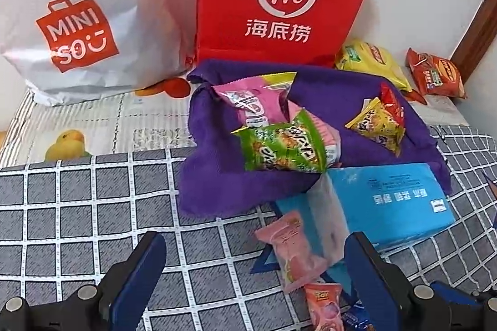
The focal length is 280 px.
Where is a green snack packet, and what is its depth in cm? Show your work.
Pixel: (281, 146)
Edges: (244, 161), (321, 138)
Span in the image = √((321 - 244)² + (161 - 138)²) = 80 px
Actual span ≈ 7.9 cm
Depth = focal length × actual span / span in the image = 280 × 7.9 / 80 = 27.6 cm
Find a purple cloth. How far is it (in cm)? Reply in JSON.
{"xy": [215, 183], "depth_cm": 25.7}
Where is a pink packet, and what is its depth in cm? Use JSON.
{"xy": [301, 267], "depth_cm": 23.8}
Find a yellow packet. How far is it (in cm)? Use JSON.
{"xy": [357, 56], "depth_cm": 45.9}
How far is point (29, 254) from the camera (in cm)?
19.7
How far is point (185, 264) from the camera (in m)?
0.237
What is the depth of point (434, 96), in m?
0.551
